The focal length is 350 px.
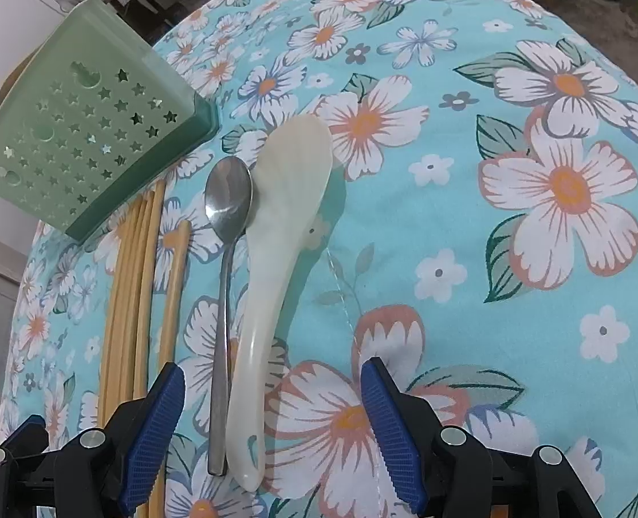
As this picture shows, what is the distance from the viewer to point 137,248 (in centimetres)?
20.8

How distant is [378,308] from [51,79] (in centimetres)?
24.3

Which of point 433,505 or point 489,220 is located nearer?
point 433,505

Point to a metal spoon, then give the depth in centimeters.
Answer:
[228,244], 17.2 centimeters

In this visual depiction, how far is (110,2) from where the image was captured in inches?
47.15

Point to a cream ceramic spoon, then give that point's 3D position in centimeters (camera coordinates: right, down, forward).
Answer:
[277,250], at (-1.8, -0.4, 15.3)

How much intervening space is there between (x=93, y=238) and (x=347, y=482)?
0.883 ft

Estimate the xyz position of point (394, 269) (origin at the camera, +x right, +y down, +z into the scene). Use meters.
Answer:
(0.027, 0.004, 0.122)

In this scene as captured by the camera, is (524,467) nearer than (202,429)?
Yes

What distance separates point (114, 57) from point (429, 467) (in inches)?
10.12

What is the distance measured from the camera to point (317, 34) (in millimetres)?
224

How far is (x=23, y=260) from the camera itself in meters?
1.183

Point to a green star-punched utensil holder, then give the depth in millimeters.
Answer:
(88, 147), 214 millimeters

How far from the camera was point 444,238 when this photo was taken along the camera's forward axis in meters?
0.118

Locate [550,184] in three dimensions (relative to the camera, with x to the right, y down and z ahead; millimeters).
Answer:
(86, -28, 107)

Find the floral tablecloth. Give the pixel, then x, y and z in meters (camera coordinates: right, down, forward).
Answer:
(552,181), at (0.087, -0.029, 0.107)

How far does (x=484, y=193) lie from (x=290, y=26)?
0.750ft

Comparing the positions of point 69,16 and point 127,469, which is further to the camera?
point 69,16

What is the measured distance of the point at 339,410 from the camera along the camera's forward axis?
0.107 m

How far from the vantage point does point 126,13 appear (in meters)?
1.284

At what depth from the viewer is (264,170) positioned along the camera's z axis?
0.603ft
